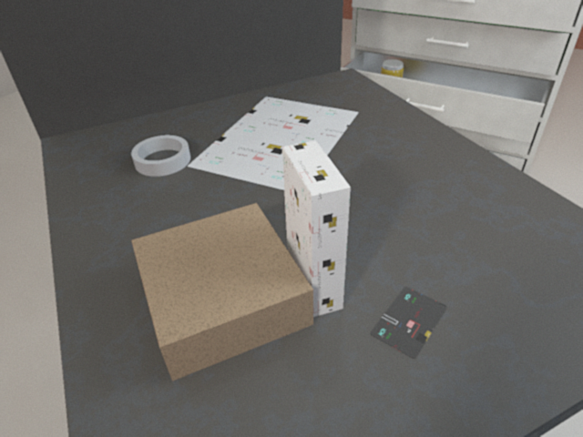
Input: Find the distance between the point at [337, 163] and the camera.
A: 29.8 inches
B: 14.2 inches
Output: A
Input: From where this photo was taken, how far away is the box at [317, 221]?
A: 16.5 inches
B: 7.0 inches
C: 10.7 inches
Output: A
Input: Which is farther from the spot the photo was taken from, the point at [330, 219] or the point at [405, 314]?
A: the point at [330, 219]
B: the point at [405, 314]
Output: B
Input: Tell me which of the point at [168, 358] and the point at [469, 318] is more distant from the lens.
A: the point at [469, 318]
B: the point at [168, 358]
Output: A
